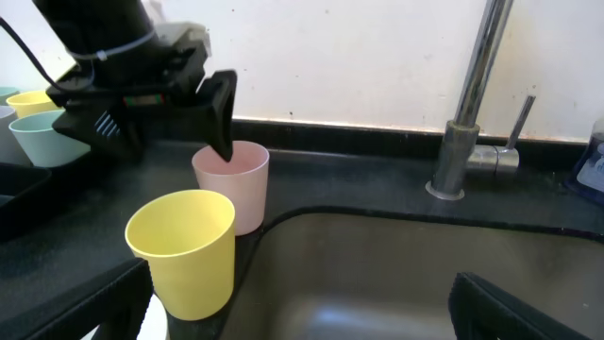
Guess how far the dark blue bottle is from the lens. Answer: 16.0 in
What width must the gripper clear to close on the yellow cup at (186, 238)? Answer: 2.7 in
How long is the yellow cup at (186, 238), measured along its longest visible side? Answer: 3.9 in
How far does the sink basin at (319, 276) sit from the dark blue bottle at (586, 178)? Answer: 15.0 in
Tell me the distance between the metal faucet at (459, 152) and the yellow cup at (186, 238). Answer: 12.4 in
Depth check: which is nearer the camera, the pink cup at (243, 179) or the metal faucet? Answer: the pink cup
